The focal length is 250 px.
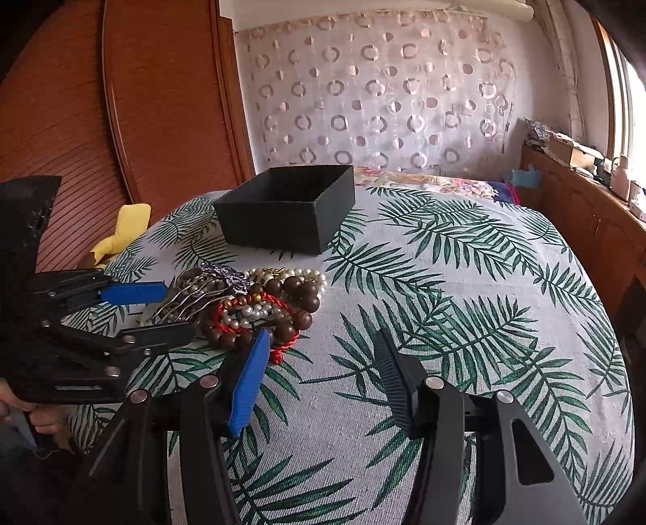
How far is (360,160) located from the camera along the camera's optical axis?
1999 mm

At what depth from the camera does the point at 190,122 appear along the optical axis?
0.913 m

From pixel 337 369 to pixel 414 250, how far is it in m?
0.146

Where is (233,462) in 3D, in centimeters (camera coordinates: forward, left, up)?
(10.2, 4.9, -10.6)

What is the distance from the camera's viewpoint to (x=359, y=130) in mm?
1830

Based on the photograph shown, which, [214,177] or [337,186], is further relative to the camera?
[214,177]

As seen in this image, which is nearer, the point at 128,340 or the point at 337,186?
the point at 128,340

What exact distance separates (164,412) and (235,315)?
116 mm

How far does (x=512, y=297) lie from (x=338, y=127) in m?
2.115

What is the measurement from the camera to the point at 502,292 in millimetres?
173

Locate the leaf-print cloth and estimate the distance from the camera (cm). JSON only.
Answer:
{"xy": [464, 303], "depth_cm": 17.2}

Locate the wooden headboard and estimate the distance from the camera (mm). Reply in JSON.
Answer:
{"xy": [141, 101], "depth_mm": 617}

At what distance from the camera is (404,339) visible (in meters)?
0.157

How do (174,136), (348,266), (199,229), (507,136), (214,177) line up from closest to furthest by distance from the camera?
(348,266), (199,229), (174,136), (214,177), (507,136)

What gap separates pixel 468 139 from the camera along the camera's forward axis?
5.043ft

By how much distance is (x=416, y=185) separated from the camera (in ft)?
3.765

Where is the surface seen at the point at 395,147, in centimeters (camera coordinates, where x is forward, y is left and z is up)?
(183.2, -62.0, 105.0)

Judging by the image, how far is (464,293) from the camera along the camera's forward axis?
0.591 ft

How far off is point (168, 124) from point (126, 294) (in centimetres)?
106.2
